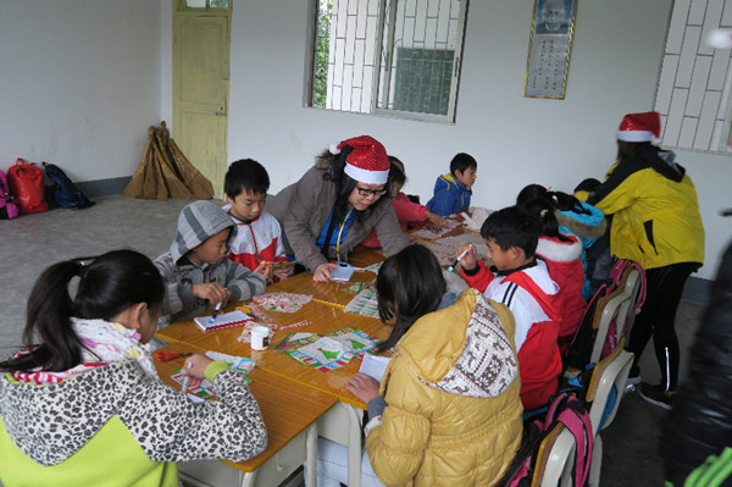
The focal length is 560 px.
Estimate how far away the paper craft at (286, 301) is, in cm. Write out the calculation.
Edges: (253, 298), (305, 304)
True span across the view ≈ 22.2 cm
Span in the image = √((305 − 253)² + (304 − 298)²) = 52 px
Depth = focal length × true span / span in the image = 560 × 22.2 / 52 = 239.1 cm
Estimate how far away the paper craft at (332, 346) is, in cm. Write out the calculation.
Edges: (276, 350), (377, 340)
True span across the view ≈ 35.1 cm
Span in the image = √((377 − 276)² + (350 − 340)²) = 101 px
Depth = focal length × true span / span in the image = 560 × 35.1 / 101 = 194.6 cm
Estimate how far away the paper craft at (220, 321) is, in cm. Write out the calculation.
Edges: (197, 325), (250, 316)
True span across the view ≈ 20.2 cm
Span in the image = √((250 − 197)² + (325 − 316)²) = 54 px
Depth = focal length × true span / span in the image = 560 × 20.2 / 54 = 209.5 cm
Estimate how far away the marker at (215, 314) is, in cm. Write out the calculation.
Edges: (220, 302), (210, 323)
True span across the view ≈ 8.8 cm
Span in the image = √((220 − 210)² + (323 − 302)²) = 23 px
Depth = focal length × true span / span in the image = 560 × 8.8 / 23 = 214.3 cm
